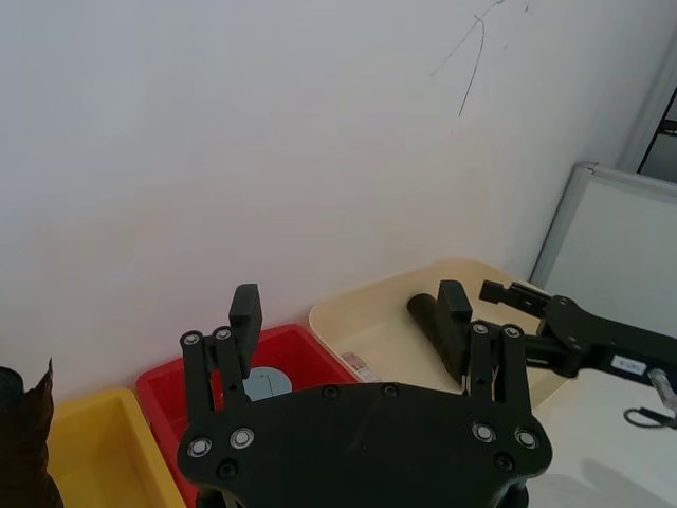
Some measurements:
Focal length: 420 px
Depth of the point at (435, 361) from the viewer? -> 559 millimeters
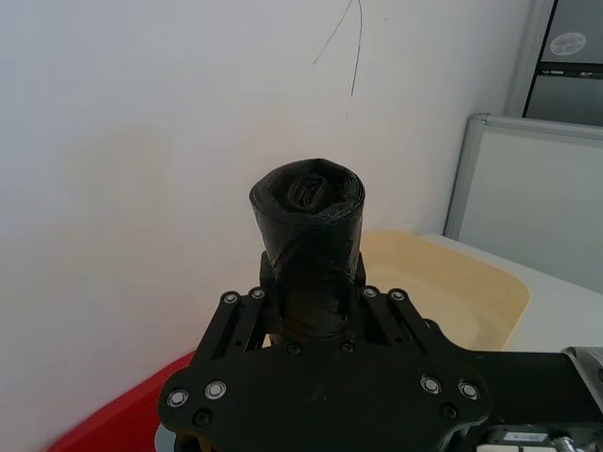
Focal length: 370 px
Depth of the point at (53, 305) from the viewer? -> 282 millimeters
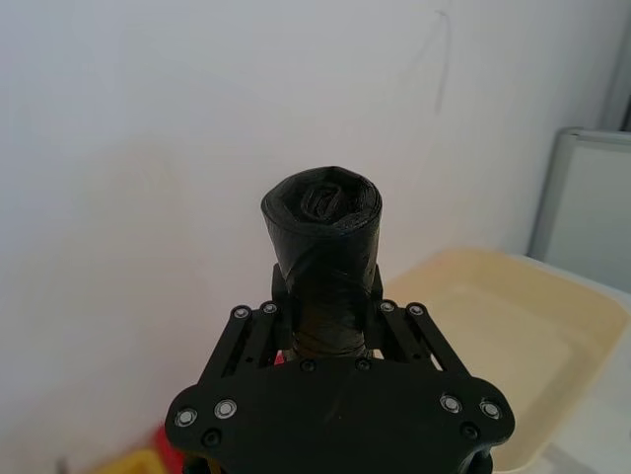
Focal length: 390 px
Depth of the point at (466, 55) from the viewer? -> 501 millimeters
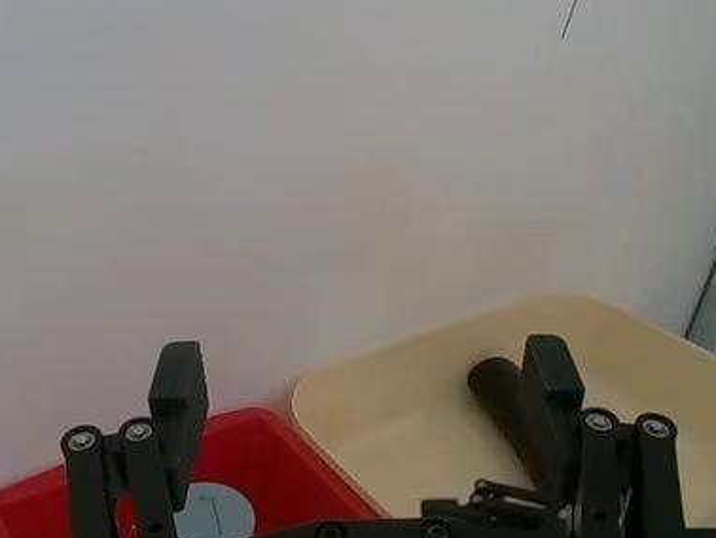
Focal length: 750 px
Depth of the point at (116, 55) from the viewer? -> 342 millimeters
